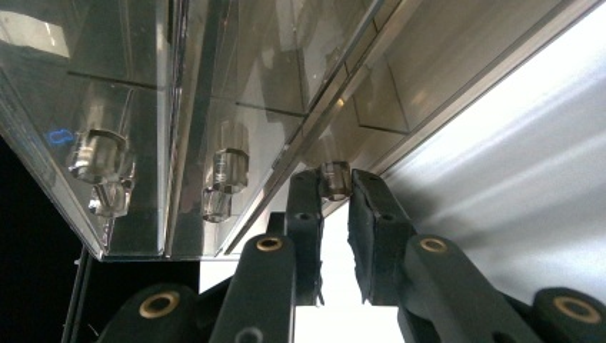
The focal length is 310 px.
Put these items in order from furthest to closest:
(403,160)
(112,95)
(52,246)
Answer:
(52,246)
(403,160)
(112,95)

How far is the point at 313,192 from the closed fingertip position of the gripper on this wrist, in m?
0.029

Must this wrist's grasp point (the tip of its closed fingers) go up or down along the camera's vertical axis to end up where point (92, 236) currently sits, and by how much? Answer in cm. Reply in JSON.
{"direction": "down", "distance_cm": 2.1}

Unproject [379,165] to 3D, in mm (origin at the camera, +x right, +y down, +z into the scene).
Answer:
(23, -2, 94)

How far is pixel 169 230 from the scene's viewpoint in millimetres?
138

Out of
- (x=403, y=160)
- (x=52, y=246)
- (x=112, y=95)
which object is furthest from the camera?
(x=52, y=246)

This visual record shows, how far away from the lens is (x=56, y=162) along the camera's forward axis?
7.5 centimetres

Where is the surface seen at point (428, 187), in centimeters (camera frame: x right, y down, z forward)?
(3.5, 0.5, 8.6)

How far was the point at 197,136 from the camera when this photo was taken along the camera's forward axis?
0.073 meters

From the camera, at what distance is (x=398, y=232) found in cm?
7.1

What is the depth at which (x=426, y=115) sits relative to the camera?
7.3cm

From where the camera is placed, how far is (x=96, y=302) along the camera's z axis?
0.998 metres

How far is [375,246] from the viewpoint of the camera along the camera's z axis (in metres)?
0.072

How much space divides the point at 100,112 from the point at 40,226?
4.377 feet

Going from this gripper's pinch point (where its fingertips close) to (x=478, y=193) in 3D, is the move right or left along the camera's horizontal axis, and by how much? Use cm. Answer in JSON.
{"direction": "right", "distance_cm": 3.2}

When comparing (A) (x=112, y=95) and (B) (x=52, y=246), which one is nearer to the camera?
(A) (x=112, y=95)

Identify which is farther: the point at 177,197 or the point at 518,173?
the point at 177,197

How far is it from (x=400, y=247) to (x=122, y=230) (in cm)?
11.5

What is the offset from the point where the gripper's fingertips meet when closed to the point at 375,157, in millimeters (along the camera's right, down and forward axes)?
(12, -11, -21)

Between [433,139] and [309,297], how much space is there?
50 millimetres

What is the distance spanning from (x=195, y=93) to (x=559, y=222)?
7.2 cm

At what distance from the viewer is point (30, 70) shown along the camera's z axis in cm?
5.3

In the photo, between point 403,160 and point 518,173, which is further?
point 403,160

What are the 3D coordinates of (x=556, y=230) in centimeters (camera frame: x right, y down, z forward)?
(4.6, 1.1, 5.6)

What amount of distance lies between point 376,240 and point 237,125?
41 millimetres

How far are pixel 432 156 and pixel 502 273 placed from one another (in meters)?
0.033

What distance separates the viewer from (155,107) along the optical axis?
0.207ft
